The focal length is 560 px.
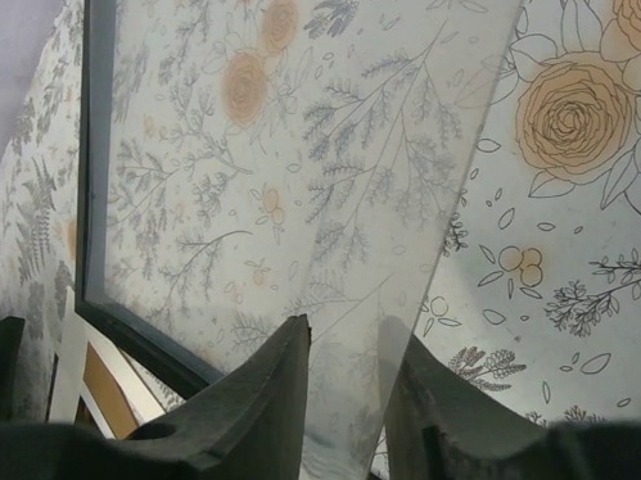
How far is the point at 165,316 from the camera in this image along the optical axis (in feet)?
1.25

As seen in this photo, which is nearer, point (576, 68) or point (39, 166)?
point (576, 68)

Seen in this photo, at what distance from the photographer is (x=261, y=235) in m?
0.30

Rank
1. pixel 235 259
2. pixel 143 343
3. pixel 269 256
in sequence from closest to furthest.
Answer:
pixel 269 256, pixel 235 259, pixel 143 343

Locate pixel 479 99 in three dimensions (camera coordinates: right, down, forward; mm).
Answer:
(58, -51, 202)

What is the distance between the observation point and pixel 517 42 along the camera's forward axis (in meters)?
0.19

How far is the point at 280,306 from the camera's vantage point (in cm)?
28.9

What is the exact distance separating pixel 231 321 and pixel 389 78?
0.544 feet

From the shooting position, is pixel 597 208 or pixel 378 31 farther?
pixel 378 31

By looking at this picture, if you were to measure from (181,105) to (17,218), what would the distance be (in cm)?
34.8

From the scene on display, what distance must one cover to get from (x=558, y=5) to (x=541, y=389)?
0.13 metres

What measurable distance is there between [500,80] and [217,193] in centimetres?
18.3

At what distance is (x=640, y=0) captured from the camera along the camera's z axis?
162mm

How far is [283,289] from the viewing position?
288 mm

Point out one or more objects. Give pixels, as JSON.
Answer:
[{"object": "tilted clear pane", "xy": [335, 139]}]

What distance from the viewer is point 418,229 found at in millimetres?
224

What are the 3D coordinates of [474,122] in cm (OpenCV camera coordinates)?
(5.7, -4.3, 20.4)

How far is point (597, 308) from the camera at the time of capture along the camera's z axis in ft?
0.57
